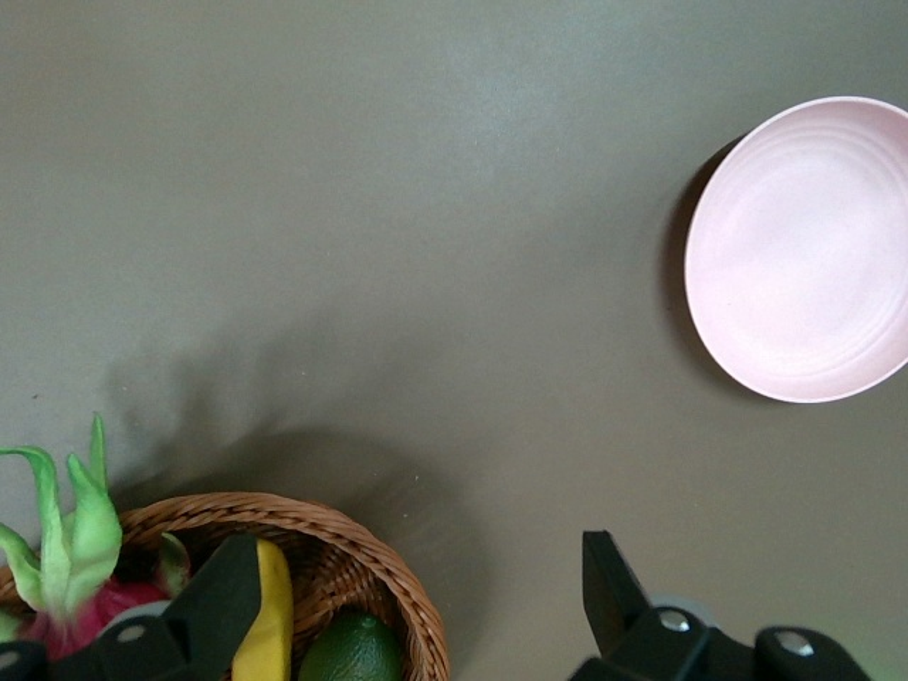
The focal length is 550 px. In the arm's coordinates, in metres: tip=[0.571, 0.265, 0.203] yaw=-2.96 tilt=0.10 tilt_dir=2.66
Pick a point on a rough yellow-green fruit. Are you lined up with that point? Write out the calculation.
Rough yellow-green fruit: pixel (358, 649)
Where the gripper would land: (413, 380)
Gap right in the picture ≈ -0.036 m
Gap up in the picture ≈ -0.147 m
Picture right, in the arm's axes = (cos(yaw), sin(yaw)) = (cos(-2.96), sin(-2.96)) = (-0.984, -0.181)
Picture up, in the arm's axes = (-sin(yaw), cos(yaw)) = (0.181, -0.984)
Move = gap right · picture right + gap up · picture up = -0.036 · (-0.984, -0.181) + (-0.147) · (0.181, -0.984) = (0.009, 0.151) m
Target = tip + move = (0.571, 0.265) + (0.009, 0.151) = (0.580, 0.416) m
Distance to move = √(0.009² + 0.151²) = 0.151 m
Lined up (within 0.02 m)? 0.151 ≥ 0.02, so no
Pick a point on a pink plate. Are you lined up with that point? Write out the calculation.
Pink plate: pixel (796, 258)
Where the gripper would land: (413, 380)
Gap right in the picture ≈ 0.261 m
Gap up in the picture ≈ 0.077 m
Picture right, in the arm's axes = (cos(yaw), sin(yaw)) = (cos(-2.96), sin(-2.96)) = (-0.984, -0.181)
Picture up, in the arm's axes = (-sin(yaw), cos(yaw)) = (0.181, -0.984)
Move = gap right · picture right + gap up · picture up = 0.261 · (-0.984, -0.181) + 0.077 · (0.181, -0.984) = (-0.243, -0.123) m
Target = tip + move = (0.571, 0.265) + (-0.243, -0.123) = (0.328, 0.142) m
Distance to move = √((-0.243)² + (-0.123)²) = 0.272 m
Lined up (within 0.02 m)? 0.272 ≥ 0.02, so no
